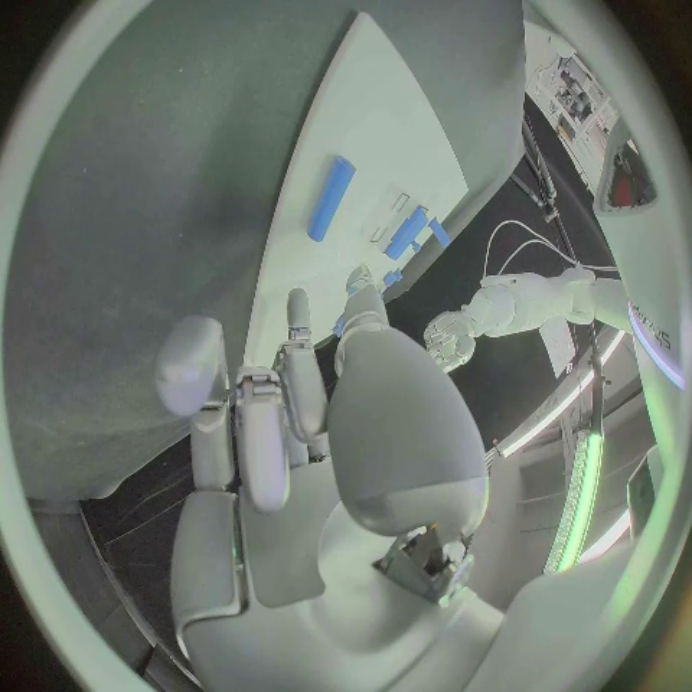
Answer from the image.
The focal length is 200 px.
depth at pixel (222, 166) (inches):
3
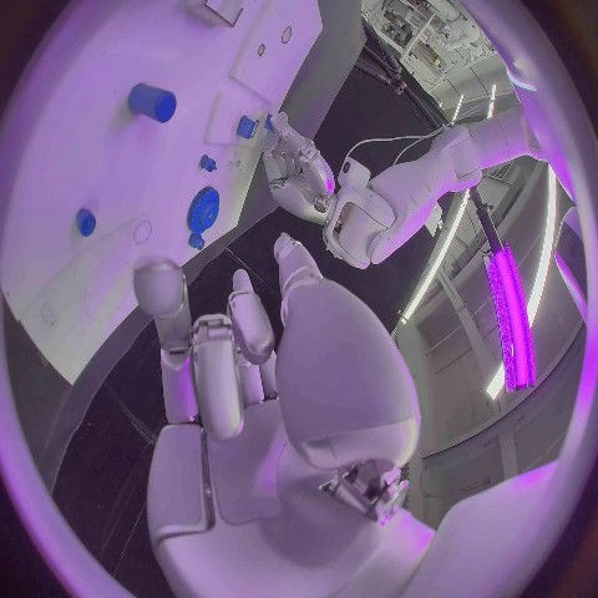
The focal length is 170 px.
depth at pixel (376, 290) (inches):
39
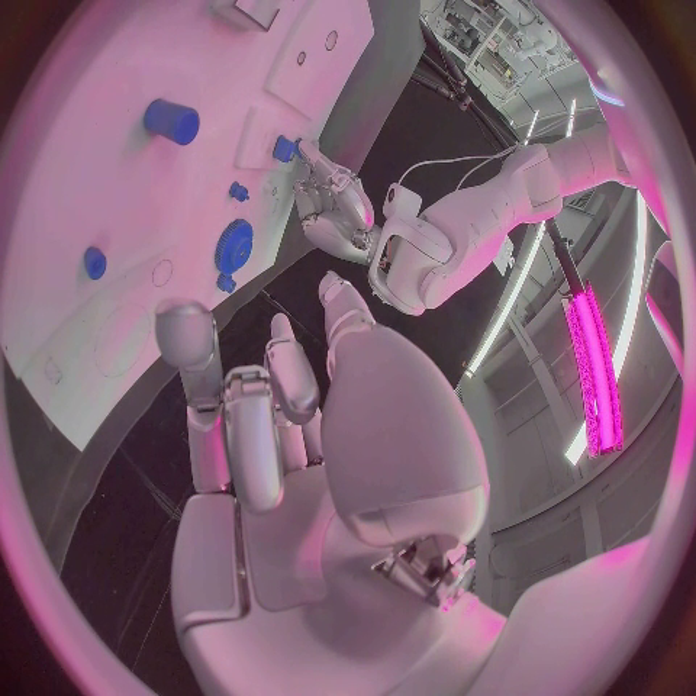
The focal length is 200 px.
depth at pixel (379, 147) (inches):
21
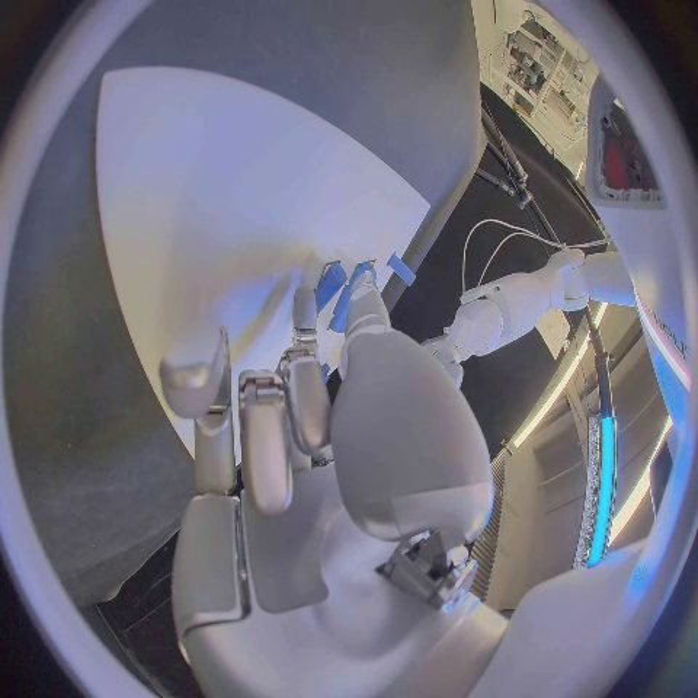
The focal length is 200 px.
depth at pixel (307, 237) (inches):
4
